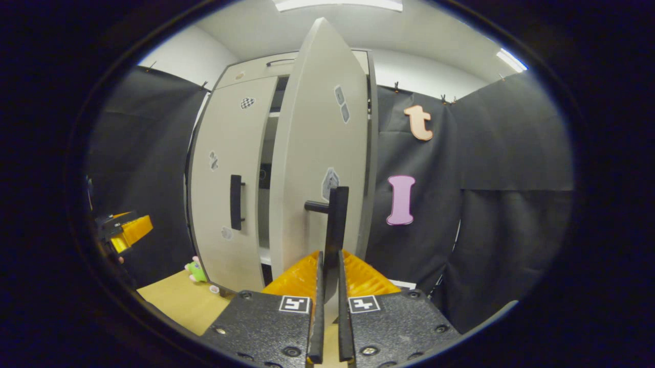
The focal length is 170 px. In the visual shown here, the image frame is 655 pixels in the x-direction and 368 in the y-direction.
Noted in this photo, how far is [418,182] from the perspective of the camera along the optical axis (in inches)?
33.86

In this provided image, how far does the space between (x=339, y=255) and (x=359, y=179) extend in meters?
0.20

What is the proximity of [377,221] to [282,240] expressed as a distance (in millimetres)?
835

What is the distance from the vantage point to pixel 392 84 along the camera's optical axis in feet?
2.97

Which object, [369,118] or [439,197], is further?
[439,197]

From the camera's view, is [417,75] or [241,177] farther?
[417,75]

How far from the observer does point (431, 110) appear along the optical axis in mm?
846

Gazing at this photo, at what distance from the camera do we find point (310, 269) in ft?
0.35

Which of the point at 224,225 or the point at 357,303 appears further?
the point at 224,225

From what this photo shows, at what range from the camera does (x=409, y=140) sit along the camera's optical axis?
2.841 ft

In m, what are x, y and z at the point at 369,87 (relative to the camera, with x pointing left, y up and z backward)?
(-0.102, 0.287, -0.333)

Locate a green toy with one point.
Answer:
(194,271)

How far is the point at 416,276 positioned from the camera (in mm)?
874

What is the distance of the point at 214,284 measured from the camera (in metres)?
0.41

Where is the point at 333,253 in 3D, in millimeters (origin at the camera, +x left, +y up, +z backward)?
(-4, -64, -131)

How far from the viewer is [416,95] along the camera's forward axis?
86.1cm

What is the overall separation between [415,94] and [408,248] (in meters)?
1.18

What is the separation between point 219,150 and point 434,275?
4.785 ft
